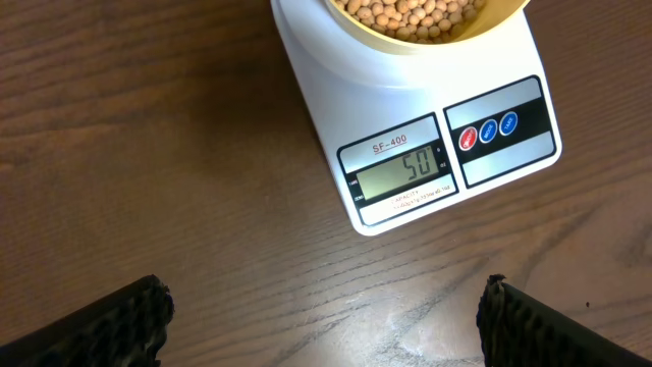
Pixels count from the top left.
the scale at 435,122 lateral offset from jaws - Right: 2.7 inches.
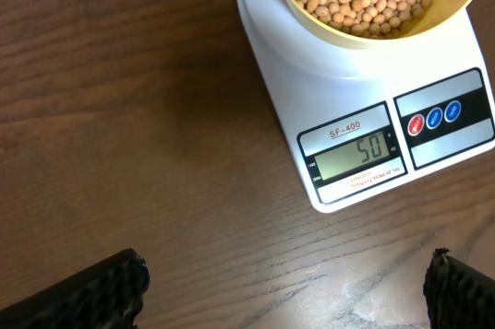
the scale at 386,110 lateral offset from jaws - Right: 2.7 inches.
